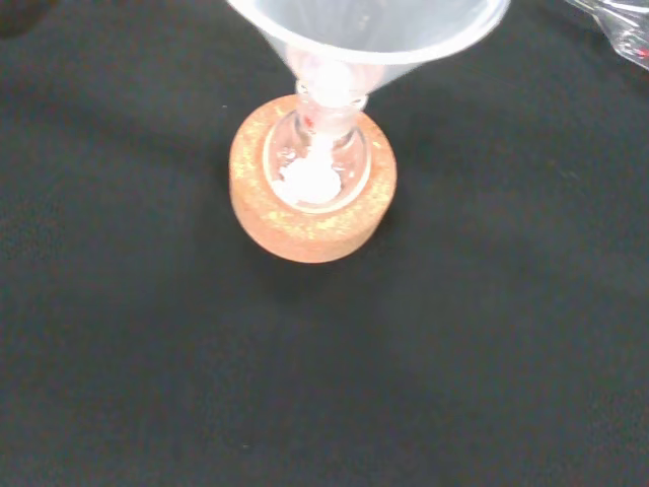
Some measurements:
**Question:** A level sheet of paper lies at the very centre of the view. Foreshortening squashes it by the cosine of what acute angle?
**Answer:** 22 degrees

